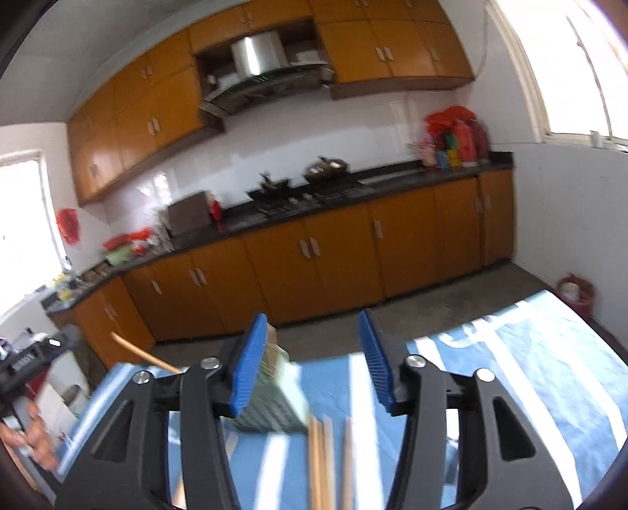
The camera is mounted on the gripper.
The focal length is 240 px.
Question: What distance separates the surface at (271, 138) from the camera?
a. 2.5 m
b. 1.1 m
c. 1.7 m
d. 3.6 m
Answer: c. 1.7 m

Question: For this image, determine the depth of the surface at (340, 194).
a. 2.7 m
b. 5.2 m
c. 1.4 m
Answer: c. 1.4 m

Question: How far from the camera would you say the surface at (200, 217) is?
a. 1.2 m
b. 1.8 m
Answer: b. 1.8 m

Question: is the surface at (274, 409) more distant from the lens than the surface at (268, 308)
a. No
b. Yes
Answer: a. No

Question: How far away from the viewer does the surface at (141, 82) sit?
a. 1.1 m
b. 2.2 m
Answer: a. 1.1 m

